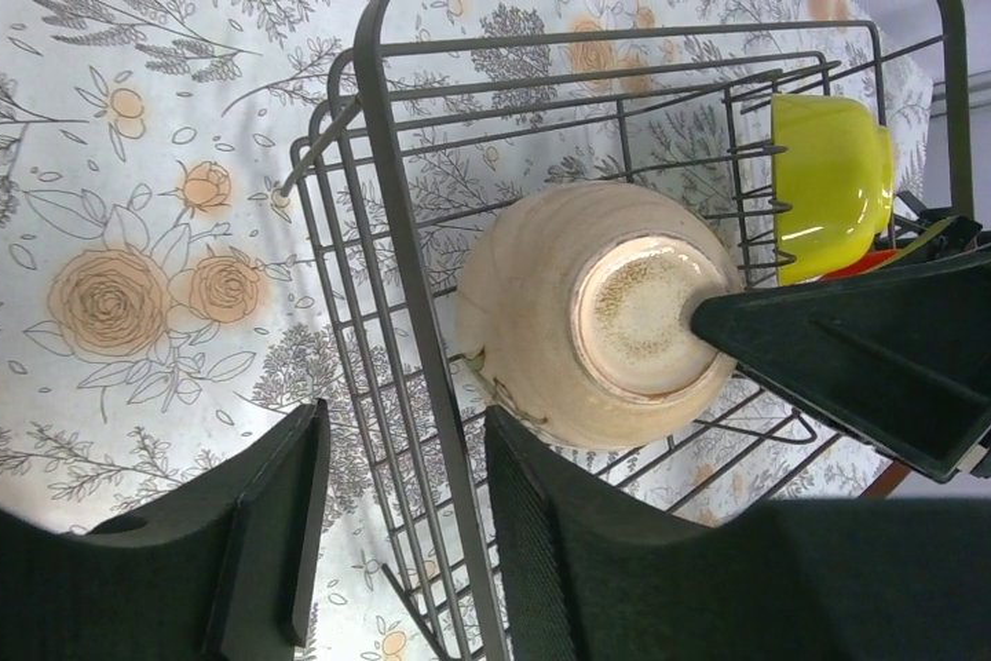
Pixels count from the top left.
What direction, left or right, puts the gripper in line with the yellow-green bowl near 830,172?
right

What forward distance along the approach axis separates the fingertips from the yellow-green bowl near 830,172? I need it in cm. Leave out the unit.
18.0

